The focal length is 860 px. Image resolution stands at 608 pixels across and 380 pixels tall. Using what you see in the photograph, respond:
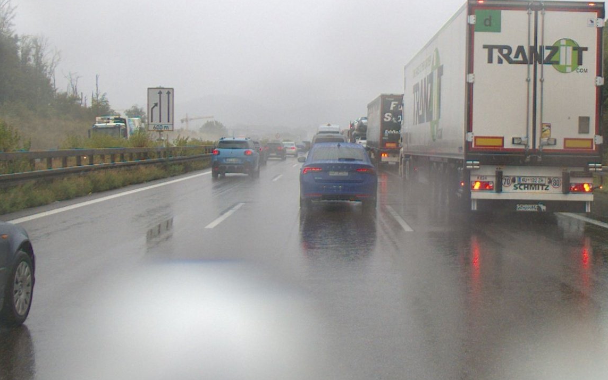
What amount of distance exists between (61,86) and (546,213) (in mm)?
23397

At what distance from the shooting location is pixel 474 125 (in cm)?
1578

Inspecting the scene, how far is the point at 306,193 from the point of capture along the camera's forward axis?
18.5 m

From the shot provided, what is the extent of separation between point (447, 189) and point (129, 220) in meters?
28.2

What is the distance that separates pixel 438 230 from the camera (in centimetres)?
1593

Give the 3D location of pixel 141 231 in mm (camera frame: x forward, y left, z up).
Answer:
(41917, 7825, -1902)

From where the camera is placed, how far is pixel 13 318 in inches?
274

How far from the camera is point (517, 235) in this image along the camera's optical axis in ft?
131

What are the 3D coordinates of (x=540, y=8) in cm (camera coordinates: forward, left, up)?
(1555, -437, 321)

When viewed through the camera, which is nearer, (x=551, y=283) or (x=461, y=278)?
(x=461, y=278)

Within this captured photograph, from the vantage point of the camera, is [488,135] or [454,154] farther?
[454,154]

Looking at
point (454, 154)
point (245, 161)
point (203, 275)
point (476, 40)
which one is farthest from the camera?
point (203, 275)

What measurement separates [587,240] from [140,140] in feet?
67.6

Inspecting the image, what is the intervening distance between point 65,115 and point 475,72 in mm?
28945

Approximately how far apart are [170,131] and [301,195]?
2446cm

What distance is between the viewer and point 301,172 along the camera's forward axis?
18399 mm

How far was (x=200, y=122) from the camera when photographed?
138ft

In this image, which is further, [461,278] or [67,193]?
[67,193]

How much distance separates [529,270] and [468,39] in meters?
25.9

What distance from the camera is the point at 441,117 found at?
15.8m

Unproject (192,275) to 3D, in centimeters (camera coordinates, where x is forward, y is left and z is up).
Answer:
(4194, 534, -388)

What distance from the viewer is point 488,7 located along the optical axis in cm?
1561

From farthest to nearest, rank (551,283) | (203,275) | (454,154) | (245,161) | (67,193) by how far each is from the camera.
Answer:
1. (203,275)
2. (551,283)
3. (245,161)
4. (67,193)
5. (454,154)
